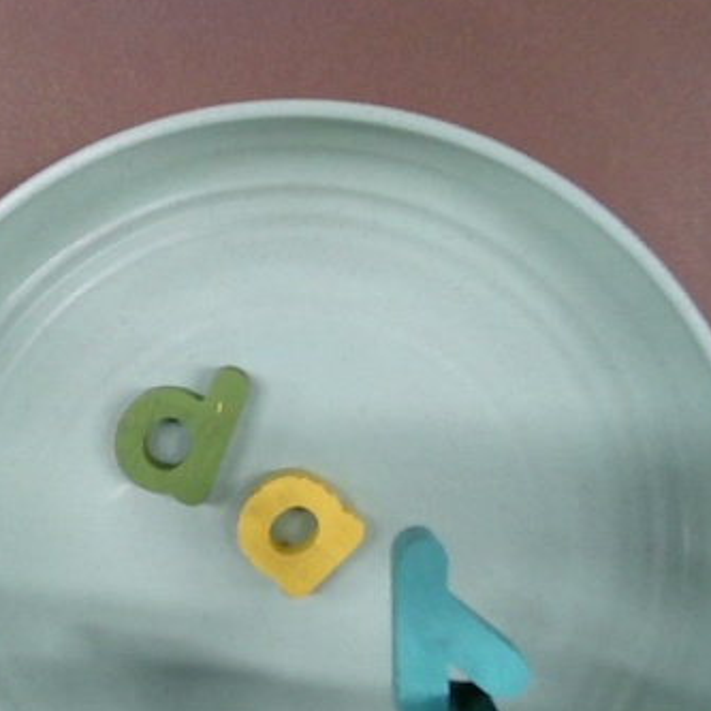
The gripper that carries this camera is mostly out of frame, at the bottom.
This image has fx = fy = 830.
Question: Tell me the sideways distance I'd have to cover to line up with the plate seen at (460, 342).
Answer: 5.6cm right.

